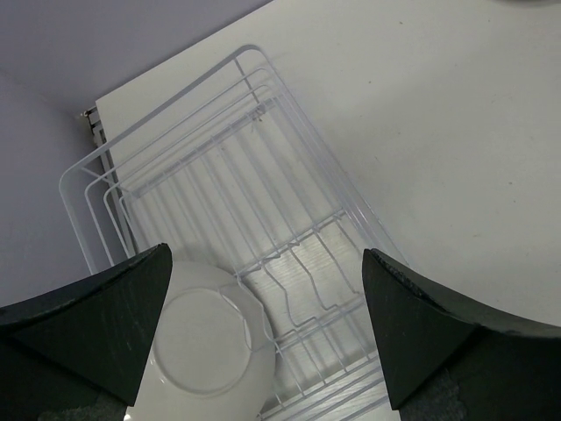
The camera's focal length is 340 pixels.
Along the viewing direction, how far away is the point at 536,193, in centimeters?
40.6 cm.
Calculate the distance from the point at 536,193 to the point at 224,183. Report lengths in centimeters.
39.9 cm.
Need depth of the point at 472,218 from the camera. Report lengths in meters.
0.417 m.
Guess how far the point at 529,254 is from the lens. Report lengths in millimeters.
396 mm.
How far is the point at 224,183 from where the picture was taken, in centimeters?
50.3 cm.
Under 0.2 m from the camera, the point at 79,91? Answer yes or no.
No.
